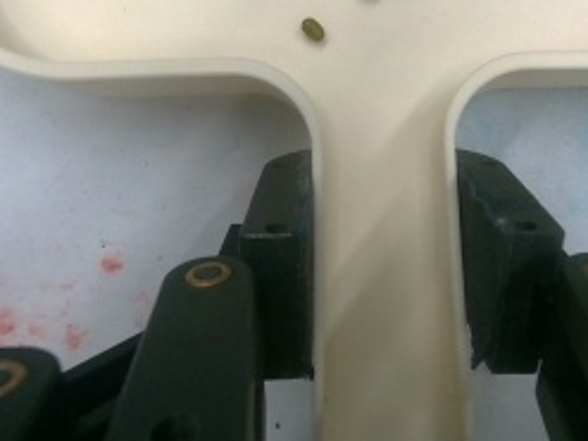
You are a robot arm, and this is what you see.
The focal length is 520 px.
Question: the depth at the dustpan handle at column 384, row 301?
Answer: 3.8 inches

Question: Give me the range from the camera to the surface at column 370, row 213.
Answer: 3.9 inches

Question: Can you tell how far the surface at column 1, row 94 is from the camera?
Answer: 5.0 inches

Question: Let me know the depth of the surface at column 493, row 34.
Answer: 3.9 inches

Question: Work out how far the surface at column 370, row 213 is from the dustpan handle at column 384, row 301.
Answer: 0.7 inches

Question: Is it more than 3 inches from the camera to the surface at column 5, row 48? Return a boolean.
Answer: true

